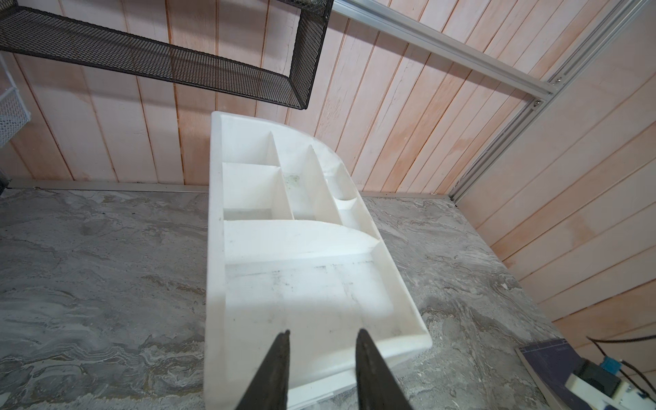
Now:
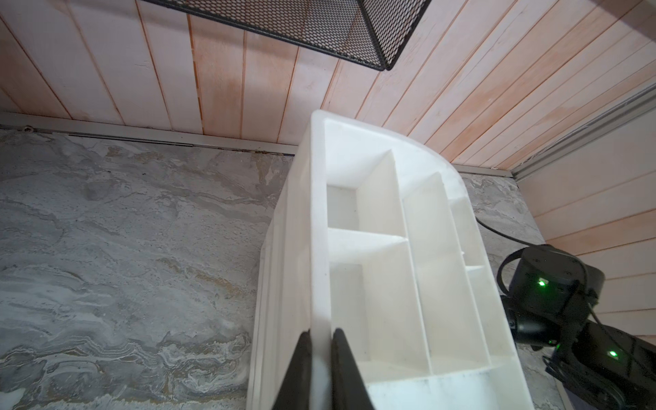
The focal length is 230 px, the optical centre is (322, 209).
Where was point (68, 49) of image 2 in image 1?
[84, 126]
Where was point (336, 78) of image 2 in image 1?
hidden
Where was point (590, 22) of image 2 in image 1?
[448, 82]
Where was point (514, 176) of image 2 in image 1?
[451, 198]
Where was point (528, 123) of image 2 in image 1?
[442, 153]
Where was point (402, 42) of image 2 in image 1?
[309, 91]
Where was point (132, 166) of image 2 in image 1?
[123, 209]
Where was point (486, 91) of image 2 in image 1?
[400, 132]
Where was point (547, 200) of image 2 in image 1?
[480, 212]
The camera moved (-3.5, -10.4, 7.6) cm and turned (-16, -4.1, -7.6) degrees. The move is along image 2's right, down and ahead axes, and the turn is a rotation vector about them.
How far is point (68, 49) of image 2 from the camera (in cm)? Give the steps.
Same point in image 1: (84, 126)
Lens distortion: small, but non-square pixels can throw off triangulation
Depth ≈ 28.3 cm
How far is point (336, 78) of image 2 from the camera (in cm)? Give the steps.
Same point in image 1: hidden, so can't triangulate
Depth ≈ 37.5 cm
